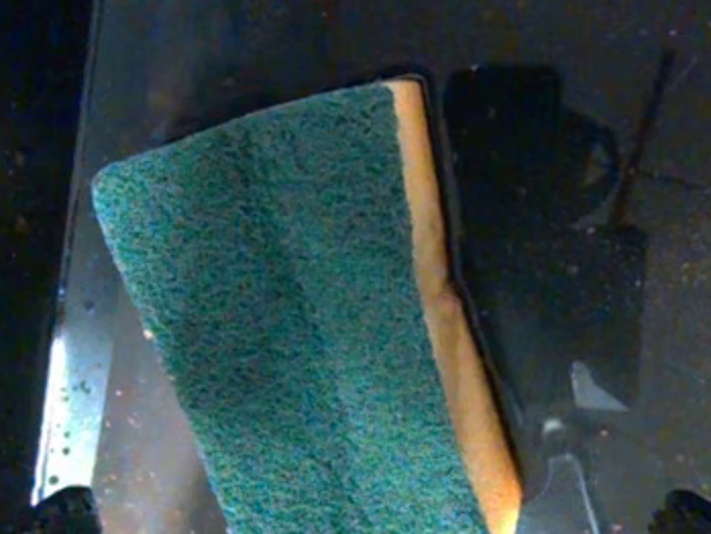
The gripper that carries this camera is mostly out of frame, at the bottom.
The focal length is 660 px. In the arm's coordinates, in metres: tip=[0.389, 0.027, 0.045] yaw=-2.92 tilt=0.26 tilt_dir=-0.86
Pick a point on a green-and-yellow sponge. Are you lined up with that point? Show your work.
Green-and-yellow sponge: pixel (300, 349)
Going straight down, the gripper lands at: (385, 462)
Offset right in the picture ≈ -0.014 m
Offset up in the picture ≈ 0.020 m
Picture right, in the arm's axes = (cos(yaw), sin(yaw)) = (cos(-2.92), sin(-2.92)) = (-0.976, -0.220)
Picture up, in the arm's axes = (-sin(yaw), cos(yaw)) = (0.220, -0.976)
Move = offset right × picture right + offset up × picture up = -0.014 × (-0.976, -0.220) + 0.020 × (0.220, -0.976) = (0.018, -0.016) m
Goal = tip + move = (0.389, 0.027) + (0.018, -0.016) = (0.407, 0.011) m
Distance to move = √(0.018² + (-0.016)²) = 0.024 m
Lined up (within 0.02 m)? 0.024 ≥ 0.02, so no
